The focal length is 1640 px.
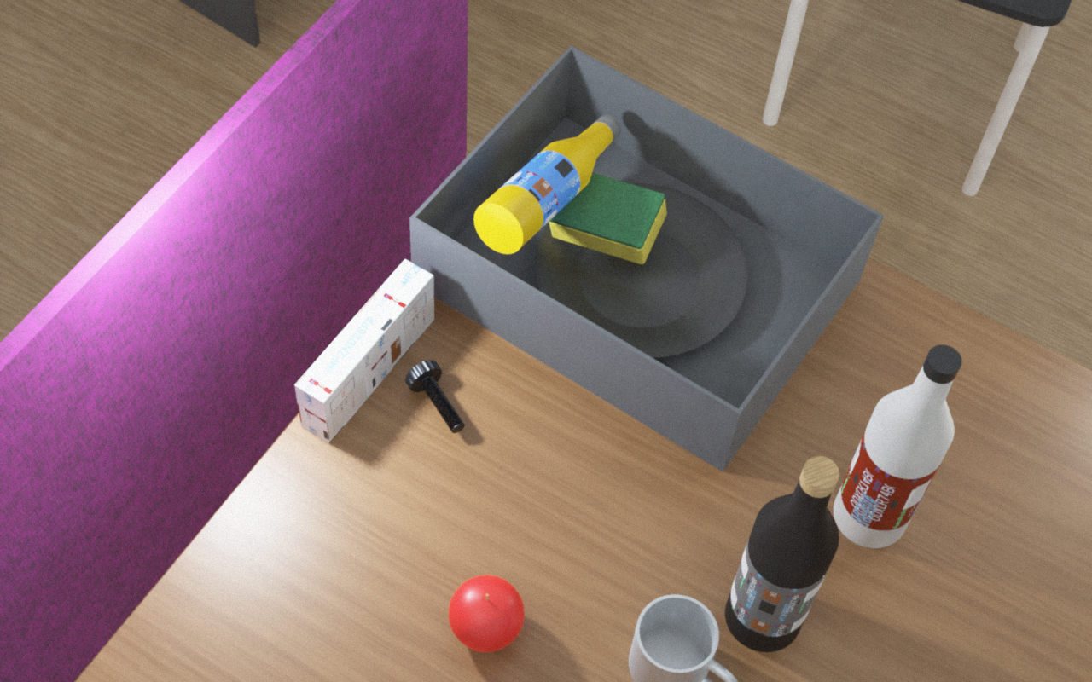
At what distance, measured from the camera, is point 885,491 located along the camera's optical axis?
5.105 ft

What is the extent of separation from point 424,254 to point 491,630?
1.396 ft

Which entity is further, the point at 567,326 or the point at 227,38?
the point at 227,38

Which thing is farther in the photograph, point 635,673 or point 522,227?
point 522,227

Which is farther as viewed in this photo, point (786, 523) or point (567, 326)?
point (567, 326)

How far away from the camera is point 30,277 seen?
107.96 inches

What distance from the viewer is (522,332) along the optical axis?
1733 mm

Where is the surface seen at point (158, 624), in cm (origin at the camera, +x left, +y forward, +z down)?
(37.3, 157.4, 27.3)

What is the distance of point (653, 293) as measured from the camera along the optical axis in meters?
1.801

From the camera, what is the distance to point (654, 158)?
189.1 cm

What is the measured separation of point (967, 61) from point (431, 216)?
169.9 centimetres

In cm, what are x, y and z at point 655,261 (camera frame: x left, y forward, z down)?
(-12.2, 182.4, -8.9)

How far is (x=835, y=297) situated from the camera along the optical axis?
5.702ft

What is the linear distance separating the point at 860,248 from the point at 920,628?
394 millimetres

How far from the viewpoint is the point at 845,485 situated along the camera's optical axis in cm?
162.1

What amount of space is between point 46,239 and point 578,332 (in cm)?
143.8

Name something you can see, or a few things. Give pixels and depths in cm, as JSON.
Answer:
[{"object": "plate", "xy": [657, 291], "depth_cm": 180.3}]

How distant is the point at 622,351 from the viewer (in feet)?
5.377
